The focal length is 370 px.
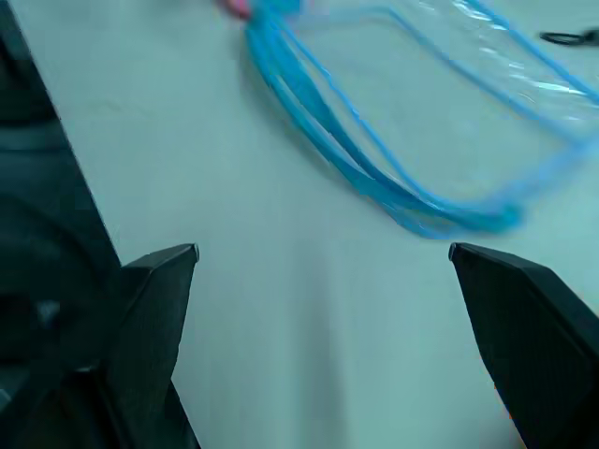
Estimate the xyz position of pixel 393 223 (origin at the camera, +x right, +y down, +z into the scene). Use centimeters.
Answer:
(5.5, -0.1, 20.8)

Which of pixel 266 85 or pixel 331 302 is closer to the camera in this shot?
pixel 331 302

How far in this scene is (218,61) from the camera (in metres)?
0.28

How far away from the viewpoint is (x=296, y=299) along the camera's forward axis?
17.7 centimetres

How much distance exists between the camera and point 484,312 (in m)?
0.08

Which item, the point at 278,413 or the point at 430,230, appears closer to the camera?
the point at 278,413

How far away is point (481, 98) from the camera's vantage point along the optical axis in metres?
0.29

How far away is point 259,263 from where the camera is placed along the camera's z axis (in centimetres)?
18.7

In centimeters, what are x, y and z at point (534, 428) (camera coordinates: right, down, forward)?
(4.4, 3.7, 6.6)

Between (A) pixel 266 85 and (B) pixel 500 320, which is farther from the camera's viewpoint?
(A) pixel 266 85

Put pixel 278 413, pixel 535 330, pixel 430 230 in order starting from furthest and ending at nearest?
1. pixel 430 230
2. pixel 278 413
3. pixel 535 330

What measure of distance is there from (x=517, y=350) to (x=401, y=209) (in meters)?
0.15

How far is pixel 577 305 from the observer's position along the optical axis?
0.06 metres

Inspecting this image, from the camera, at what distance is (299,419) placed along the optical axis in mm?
146

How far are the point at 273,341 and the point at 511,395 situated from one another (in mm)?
106

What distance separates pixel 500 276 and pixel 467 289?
0.051 ft

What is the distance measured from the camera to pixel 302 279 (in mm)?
184

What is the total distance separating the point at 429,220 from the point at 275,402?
128mm

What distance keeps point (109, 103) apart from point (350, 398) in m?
0.24

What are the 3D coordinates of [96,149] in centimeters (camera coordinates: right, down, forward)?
(-12.1, -4.6, 22.5)

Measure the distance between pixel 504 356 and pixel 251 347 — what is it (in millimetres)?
108

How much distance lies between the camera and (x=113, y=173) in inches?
8.45

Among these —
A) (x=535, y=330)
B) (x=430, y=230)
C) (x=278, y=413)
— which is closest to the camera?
(x=535, y=330)
